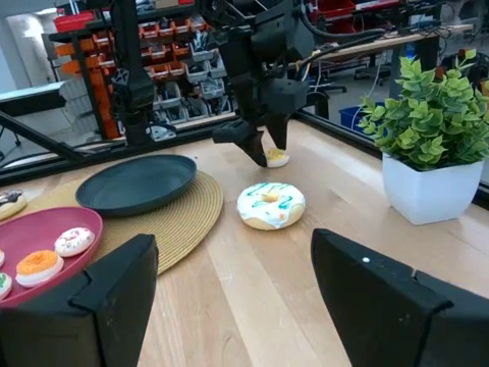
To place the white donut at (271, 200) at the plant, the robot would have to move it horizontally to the right in the image.
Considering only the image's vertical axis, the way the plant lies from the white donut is up.
